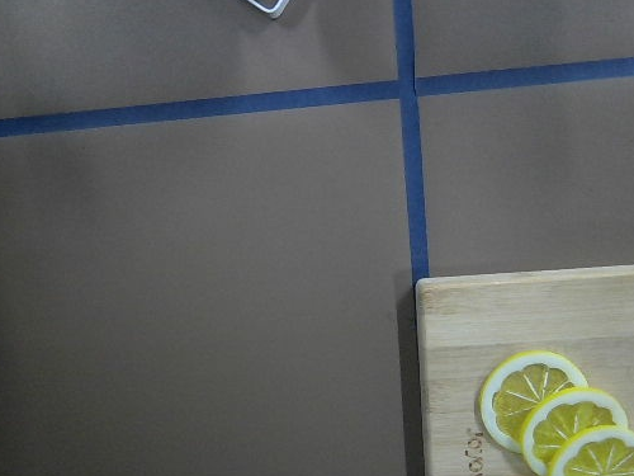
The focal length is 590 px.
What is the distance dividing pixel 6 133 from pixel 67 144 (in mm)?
35

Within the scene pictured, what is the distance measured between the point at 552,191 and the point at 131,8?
0.250 metres

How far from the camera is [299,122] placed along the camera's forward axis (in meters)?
0.325

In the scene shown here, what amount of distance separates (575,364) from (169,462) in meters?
0.240

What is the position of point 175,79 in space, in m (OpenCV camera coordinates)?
(-0.078, -0.087, 0.324)

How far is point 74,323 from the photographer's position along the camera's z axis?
344mm

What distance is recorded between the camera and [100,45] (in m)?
0.323

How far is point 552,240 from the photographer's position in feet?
1.076

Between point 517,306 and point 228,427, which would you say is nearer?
point 517,306

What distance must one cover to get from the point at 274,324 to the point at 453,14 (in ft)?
0.642

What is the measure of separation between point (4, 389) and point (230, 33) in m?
0.248

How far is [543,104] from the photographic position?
12.57 inches

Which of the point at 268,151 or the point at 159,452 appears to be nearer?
the point at 268,151

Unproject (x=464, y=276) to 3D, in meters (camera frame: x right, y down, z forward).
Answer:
(0.082, 0.021, 0.330)

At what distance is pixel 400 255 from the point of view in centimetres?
33.2

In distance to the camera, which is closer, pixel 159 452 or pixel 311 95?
pixel 311 95

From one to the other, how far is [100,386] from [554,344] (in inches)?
10.26

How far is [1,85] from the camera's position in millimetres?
328

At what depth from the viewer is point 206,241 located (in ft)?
1.099

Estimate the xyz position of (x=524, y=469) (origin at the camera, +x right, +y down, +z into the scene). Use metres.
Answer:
(0.116, 0.130, 0.332)

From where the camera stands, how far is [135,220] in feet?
1.099
